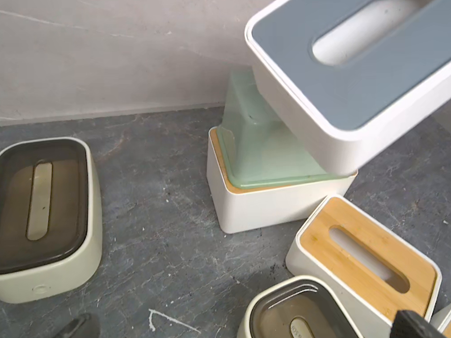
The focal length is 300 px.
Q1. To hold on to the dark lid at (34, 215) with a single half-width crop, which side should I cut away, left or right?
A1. right

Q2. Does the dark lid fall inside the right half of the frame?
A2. no

